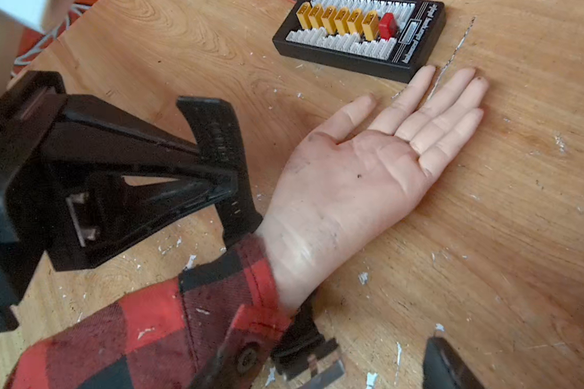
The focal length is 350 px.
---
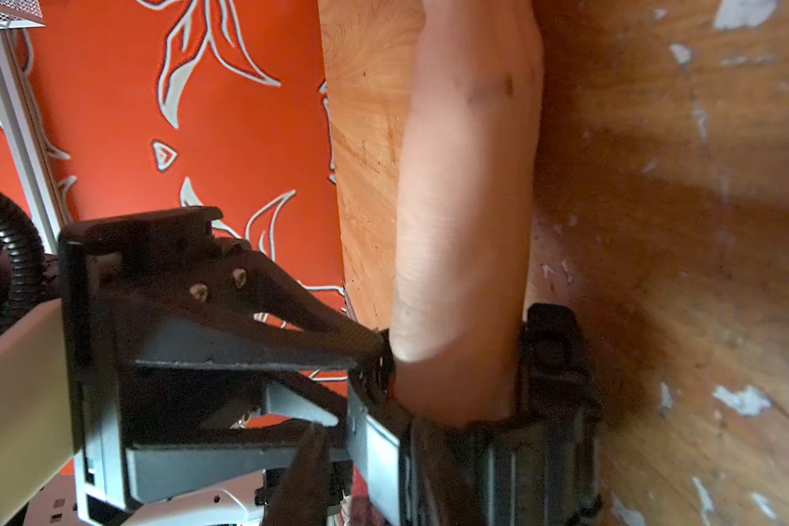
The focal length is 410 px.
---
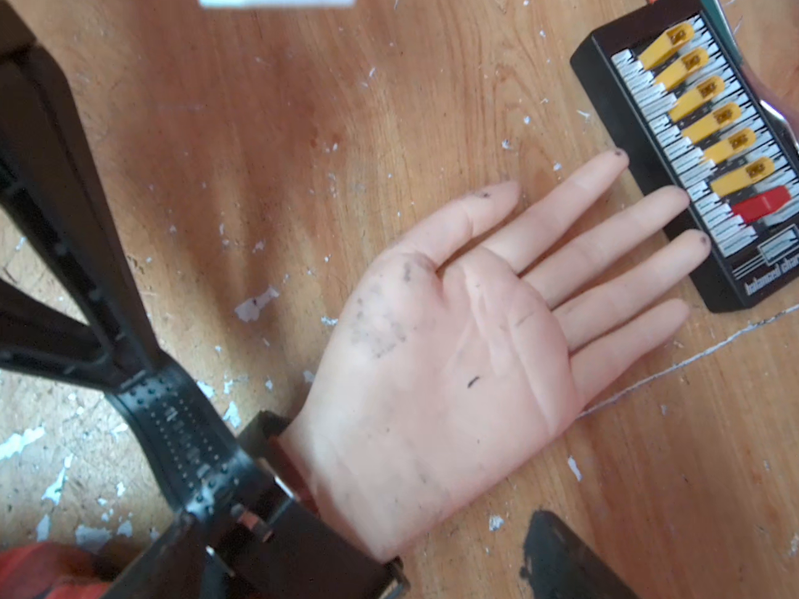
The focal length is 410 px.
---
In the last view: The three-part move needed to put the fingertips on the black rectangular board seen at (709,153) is 16 centimetres right, 6 centimetres up and 15 centimetres forward.
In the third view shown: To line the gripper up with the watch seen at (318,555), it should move 1 centimetre left and 3 centimetres down.
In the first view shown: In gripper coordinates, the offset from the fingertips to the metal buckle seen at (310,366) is 1 centimetre left, 10 centimetres down and 7 centimetres forward.
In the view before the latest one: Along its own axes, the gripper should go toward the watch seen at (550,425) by 4 centimetres right and 0 centimetres up.
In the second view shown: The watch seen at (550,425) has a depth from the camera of 10 centimetres.
